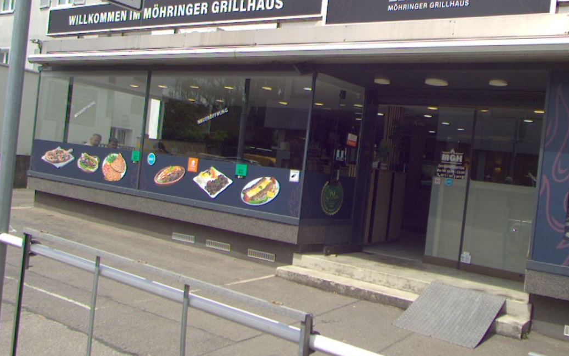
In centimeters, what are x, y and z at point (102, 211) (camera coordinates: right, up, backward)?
(-313, -56, -980)

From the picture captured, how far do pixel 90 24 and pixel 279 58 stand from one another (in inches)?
190

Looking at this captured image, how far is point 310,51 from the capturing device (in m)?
6.65

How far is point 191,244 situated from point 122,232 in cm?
150

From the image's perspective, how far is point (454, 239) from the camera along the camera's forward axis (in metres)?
7.36

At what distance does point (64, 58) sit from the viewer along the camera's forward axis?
9763 millimetres

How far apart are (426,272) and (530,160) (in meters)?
9.29

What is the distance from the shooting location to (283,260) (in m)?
7.38

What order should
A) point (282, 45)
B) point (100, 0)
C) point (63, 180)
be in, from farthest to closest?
point (63, 180), point (282, 45), point (100, 0)

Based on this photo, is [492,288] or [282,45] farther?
[282,45]

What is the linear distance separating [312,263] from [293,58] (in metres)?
2.54

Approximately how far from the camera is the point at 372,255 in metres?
7.82

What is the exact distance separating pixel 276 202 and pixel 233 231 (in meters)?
0.83

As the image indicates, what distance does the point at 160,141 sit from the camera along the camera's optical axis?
1239 centimetres

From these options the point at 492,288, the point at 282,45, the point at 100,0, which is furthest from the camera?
the point at 282,45

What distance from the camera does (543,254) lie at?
17.3 feet

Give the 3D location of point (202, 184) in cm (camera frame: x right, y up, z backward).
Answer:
(-120, -9, -825)

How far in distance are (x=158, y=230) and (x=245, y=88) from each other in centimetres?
281

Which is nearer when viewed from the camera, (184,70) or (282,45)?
(282,45)

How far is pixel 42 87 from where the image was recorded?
17.6 meters

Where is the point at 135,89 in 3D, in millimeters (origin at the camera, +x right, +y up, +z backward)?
(-3221, 1851, -12294)

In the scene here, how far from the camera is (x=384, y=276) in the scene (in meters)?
6.41
